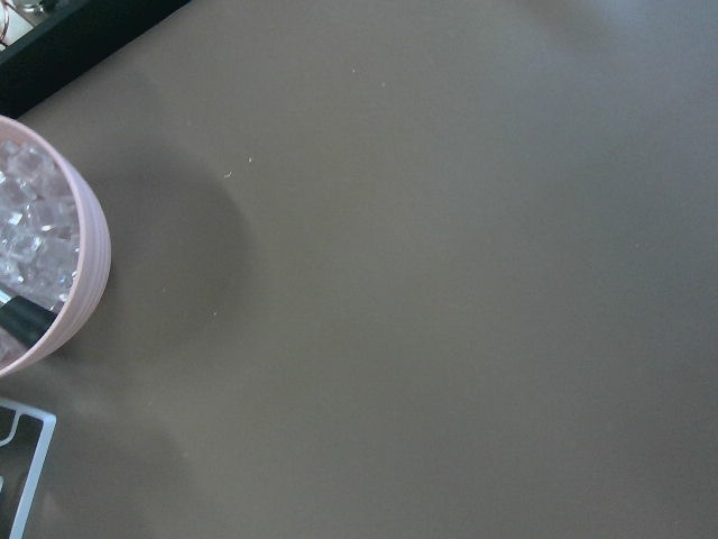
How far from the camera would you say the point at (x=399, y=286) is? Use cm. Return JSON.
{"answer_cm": 42.3}
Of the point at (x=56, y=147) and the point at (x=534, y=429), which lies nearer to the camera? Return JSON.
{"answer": "point at (x=534, y=429)"}
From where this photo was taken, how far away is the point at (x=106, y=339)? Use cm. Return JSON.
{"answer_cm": 43.9}
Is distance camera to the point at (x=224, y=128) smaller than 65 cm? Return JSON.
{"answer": true}
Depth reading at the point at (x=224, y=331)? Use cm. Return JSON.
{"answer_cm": 43.1}
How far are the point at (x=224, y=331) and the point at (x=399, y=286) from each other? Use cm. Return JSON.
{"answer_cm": 14.9}
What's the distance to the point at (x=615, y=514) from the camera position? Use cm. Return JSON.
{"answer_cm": 39.1}
